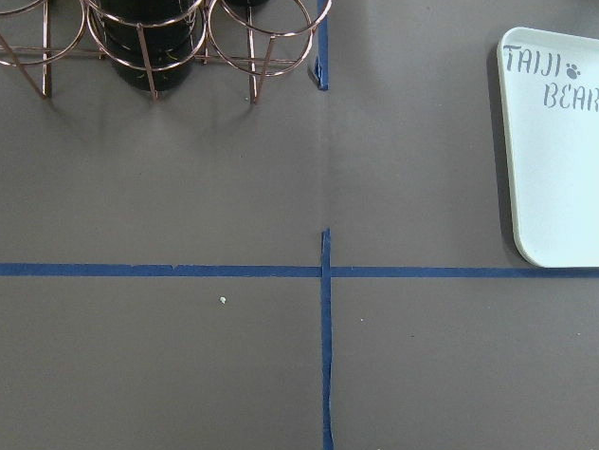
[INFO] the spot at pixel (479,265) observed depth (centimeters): 44.4
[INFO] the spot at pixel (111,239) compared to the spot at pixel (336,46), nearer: spot at pixel (111,239)
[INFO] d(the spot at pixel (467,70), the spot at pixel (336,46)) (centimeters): 14.9
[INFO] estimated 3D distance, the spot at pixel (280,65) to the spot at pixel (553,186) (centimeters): 32.2
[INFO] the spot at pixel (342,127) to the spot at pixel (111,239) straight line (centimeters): 23.3
